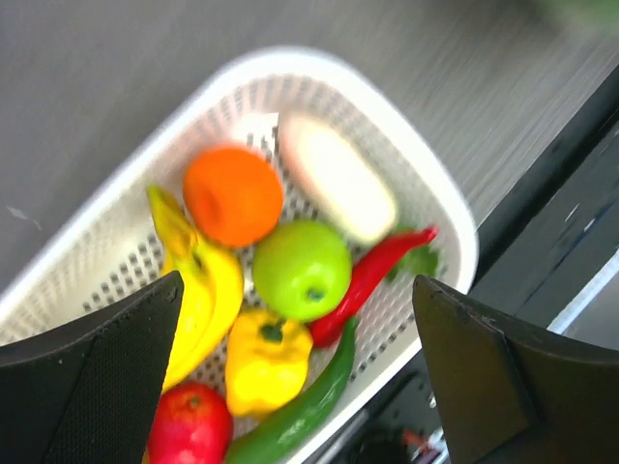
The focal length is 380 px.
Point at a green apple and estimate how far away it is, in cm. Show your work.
Position in the image: (302, 268)
Opposite edges: (265, 303), (340, 237)
Span in pixels = sqrt((340 - 265)^2 + (303 - 237)^2) = 100 px
Actual span: about 7.6 cm
Distance from the camera = focal length * actual span / span in pixels = 380 * 7.6 / 100 = 28.9 cm
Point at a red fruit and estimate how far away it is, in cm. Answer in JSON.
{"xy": [191, 424], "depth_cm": 30.4}
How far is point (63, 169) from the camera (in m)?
0.305
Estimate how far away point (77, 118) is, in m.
0.299
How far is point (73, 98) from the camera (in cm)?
29.5
